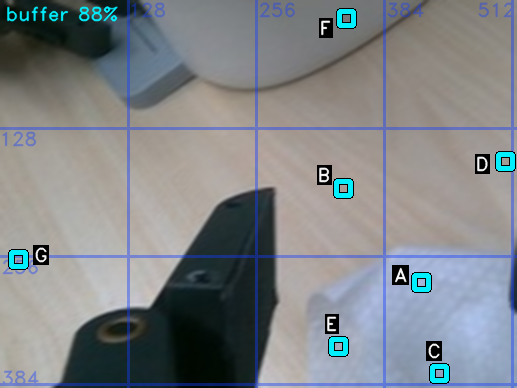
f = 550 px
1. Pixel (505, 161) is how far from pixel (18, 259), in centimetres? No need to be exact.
20 cm
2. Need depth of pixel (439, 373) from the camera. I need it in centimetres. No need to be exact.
16 cm
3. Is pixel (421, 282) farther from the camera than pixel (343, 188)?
Nope
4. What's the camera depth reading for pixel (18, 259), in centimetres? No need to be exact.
25 cm
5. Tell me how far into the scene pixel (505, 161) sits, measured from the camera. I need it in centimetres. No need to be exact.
20 cm
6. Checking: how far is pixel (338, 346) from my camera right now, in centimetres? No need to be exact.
18 cm
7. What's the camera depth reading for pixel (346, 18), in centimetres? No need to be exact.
23 cm
